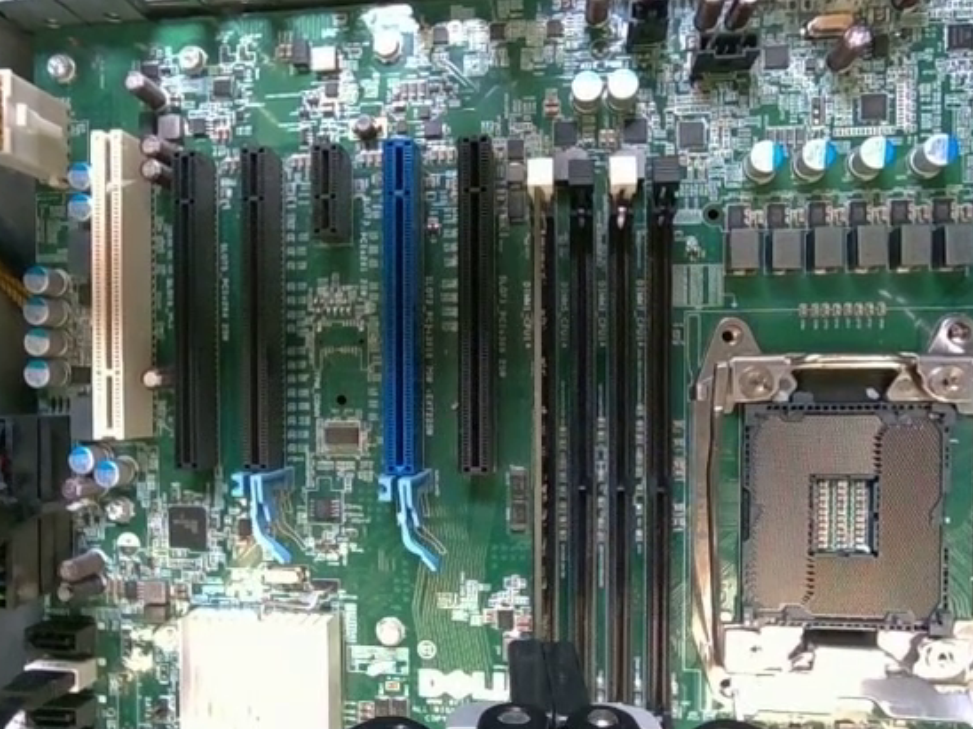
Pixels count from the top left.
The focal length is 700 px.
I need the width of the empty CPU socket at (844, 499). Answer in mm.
The estimated width of the empty CPU socket at (844, 499) is 49 millimeters.
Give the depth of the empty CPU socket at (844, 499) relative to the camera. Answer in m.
The range from the camera to the empty CPU socket at (844, 499) is 0.182 meters.
